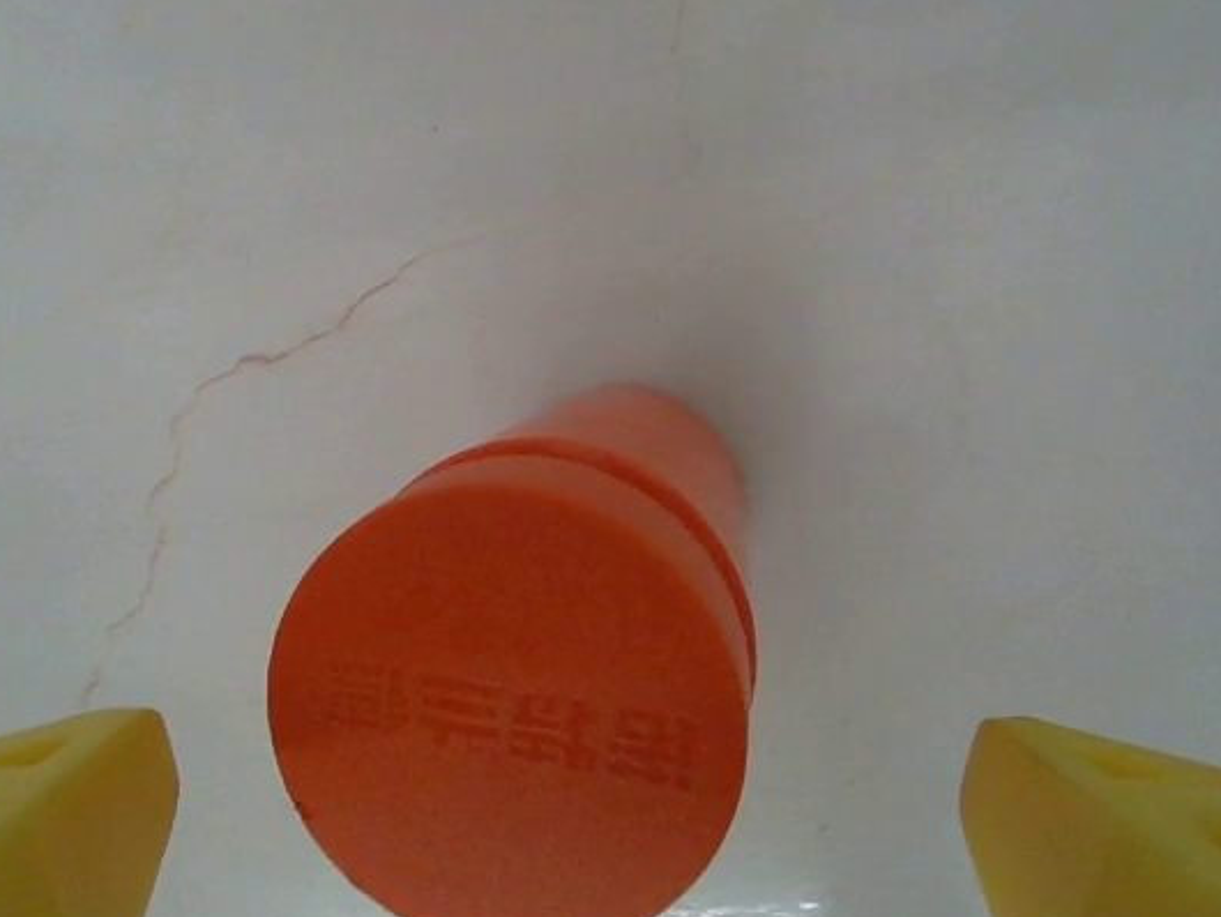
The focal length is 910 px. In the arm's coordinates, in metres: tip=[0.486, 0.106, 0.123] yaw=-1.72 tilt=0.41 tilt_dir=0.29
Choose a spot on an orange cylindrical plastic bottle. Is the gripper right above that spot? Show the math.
Orange cylindrical plastic bottle: pixel (510, 673)
Going straight down, the gripper lands at: (568, 756)
Offset right in the picture ≈ -0.006 m
Offset up in the picture ≈ 0.010 m
Picture right, in the arm's axes = (cos(yaw), sin(yaw)) = (cos(-1.72), sin(-1.72)) = (-0.149, -0.989)
Picture up, in the arm's axes = (-sin(yaw), cos(yaw)) = (0.989, -0.149)
Move = offset right * picture right + offset up * picture up = -0.006 * (-0.149, -0.989) + 0.010 * (0.989, -0.149) = (0.011, 0.004) m
Goal = tip + move = (0.486, 0.106) + (0.011, 0.004) = (0.497, 0.110) m
Distance to move = sqrt(0.011^2 + 0.004^2) = 0.012 m
Lined up (within 0.02 m)? 0.012 < 0.02, so yes
